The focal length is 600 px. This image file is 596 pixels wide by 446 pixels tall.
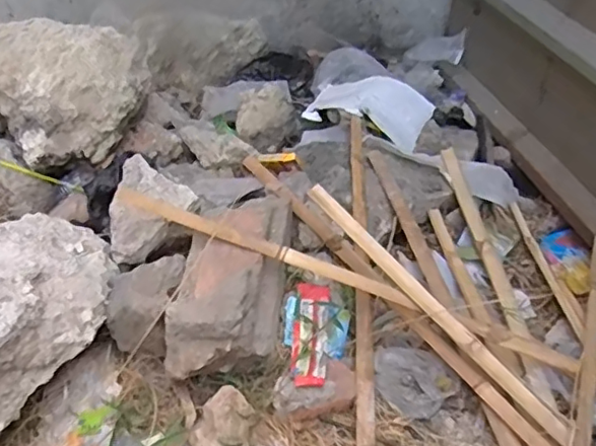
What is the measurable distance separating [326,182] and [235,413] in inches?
20.45

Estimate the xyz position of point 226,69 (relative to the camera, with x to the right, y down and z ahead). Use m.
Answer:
(-0.178, -0.385, 1.504)

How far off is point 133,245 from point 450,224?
0.607 meters

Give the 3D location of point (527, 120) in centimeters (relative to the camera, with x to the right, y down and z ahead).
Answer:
(49.8, -22.4, 133.6)

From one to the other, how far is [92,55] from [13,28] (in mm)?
252

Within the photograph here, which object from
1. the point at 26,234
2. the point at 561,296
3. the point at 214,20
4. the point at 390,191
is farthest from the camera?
the point at 214,20

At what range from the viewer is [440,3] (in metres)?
1.556

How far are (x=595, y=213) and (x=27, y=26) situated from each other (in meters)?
1.172

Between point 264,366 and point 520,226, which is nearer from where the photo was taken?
point 264,366

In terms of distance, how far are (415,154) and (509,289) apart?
368mm

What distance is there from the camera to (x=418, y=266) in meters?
1.058

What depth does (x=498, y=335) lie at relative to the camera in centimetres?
91.8

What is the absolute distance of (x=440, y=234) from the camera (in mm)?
1161

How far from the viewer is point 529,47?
1362mm

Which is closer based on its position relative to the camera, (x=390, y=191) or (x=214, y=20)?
(x=390, y=191)

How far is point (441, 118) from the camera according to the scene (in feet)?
4.512

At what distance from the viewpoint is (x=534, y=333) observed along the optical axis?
40.59 inches

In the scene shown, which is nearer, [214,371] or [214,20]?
[214,371]

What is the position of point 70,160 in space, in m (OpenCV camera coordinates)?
(-0.432, -0.119, 1.128)

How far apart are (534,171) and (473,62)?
38.5 centimetres

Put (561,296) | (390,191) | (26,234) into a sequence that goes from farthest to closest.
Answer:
(390,191), (561,296), (26,234)

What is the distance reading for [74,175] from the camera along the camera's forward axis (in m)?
1.150

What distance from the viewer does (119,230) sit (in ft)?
3.331
